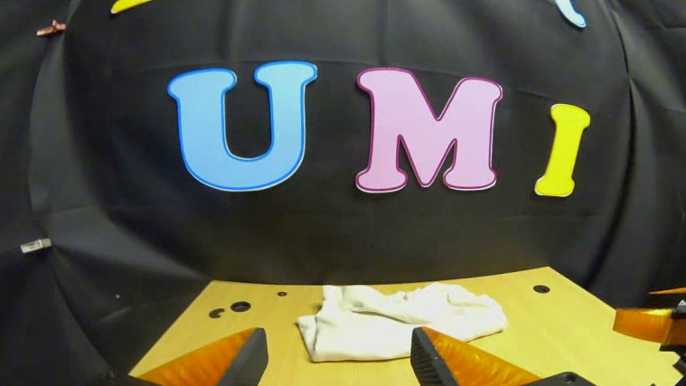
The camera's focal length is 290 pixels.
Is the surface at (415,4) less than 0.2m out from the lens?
No.
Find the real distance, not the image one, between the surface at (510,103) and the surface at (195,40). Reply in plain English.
I get 0.814m.
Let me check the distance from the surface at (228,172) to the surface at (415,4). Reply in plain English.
I get 0.663m.
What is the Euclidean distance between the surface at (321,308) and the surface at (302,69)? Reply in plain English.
About 0.634m.
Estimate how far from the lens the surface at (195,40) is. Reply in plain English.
It's 0.554m away.
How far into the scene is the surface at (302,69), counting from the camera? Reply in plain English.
That's 0.591m.
